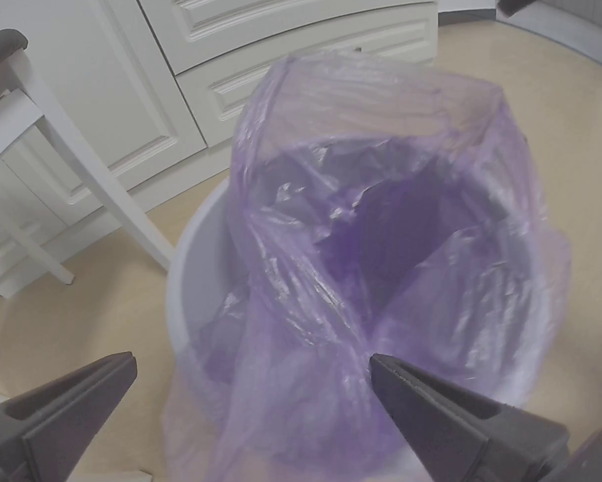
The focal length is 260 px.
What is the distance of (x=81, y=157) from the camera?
19.9cm

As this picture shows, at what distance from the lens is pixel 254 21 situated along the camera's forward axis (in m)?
0.40

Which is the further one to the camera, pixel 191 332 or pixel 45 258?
pixel 45 258

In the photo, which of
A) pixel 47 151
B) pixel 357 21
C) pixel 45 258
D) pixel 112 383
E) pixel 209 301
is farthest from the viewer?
pixel 357 21

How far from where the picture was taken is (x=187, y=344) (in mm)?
122

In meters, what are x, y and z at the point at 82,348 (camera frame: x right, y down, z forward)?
(-0.411, 0.218, 0.363)

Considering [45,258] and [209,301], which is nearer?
[209,301]

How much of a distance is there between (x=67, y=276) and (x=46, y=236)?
0.12m

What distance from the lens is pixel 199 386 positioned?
0.11 meters

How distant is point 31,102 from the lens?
13.4 centimetres

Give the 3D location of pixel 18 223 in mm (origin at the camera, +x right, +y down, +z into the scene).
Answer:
(-649, -35, 372)

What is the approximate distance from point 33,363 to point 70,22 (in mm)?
701

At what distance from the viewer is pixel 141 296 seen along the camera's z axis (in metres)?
0.42

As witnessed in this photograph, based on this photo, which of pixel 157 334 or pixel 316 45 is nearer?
pixel 157 334

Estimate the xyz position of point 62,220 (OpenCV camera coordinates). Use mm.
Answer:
(-557, -46, 443)

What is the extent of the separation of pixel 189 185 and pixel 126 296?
310mm

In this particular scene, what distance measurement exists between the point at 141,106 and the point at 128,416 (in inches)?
22.01

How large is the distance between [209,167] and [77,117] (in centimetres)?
32.3

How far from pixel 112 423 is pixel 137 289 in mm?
251

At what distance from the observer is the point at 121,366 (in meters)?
0.07

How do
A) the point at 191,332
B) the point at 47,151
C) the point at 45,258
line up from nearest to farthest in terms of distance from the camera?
the point at 191,332 < the point at 47,151 < the point at 45,258

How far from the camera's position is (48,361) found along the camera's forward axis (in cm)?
34.5

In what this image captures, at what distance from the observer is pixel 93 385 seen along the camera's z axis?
5.6cm
